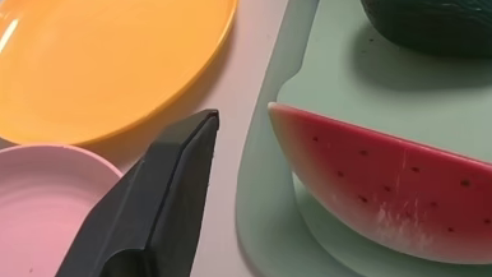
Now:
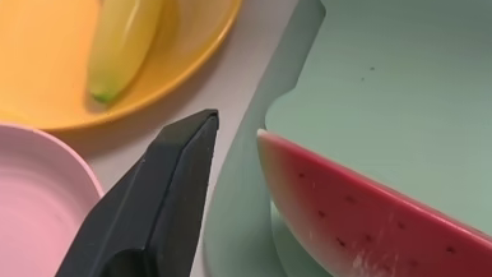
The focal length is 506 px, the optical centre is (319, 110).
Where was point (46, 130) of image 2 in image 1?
[76, 145]
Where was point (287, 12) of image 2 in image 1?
[283, 3]
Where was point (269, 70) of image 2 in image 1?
[275, 60]
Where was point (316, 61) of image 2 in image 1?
[318, 44]
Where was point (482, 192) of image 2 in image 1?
out of view
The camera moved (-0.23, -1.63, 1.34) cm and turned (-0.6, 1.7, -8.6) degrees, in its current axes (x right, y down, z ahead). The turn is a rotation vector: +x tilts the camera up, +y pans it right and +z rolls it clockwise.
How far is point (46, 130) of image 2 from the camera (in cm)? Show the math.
Match in image 1: (76, 145)
Lens distortion: small
Corrected for the turn = (76, 145) rotated by (0.6, -1.7, 8.6) degrees = (55, 102)
Shift in y = 102 - 130 = -28 px
Pixels from centre = 102 - 110 = -8 px
Depth = (focal length × move down - pixels from centre × move ahead) / shift = (506 × (-1.63) - (-8) × 1.34) / (-28) = (-824.78 - (-10.72)) / (-28) = -814.06 / (-28) = 29.1 cm
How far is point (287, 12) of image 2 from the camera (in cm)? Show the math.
Match in image 1: (283, 3)
Lens distortion: small
Corrected for the turn = (283, 3) rotated by (0.6, -1.7, 8.6) degrees = (285, -8)
Shift in y = -8 - 12 = -20 px
Pixels from centre = -8 - 110 = -118 px
Depth = (focal length × move down - pixels from centre × move ahead) / shift = (506 × (-1.63) - (-118) × 1.34) / (-20) = (-824.78 - (-158.12)) / (-20) = -666.66 / (-20) = 33.3 cm
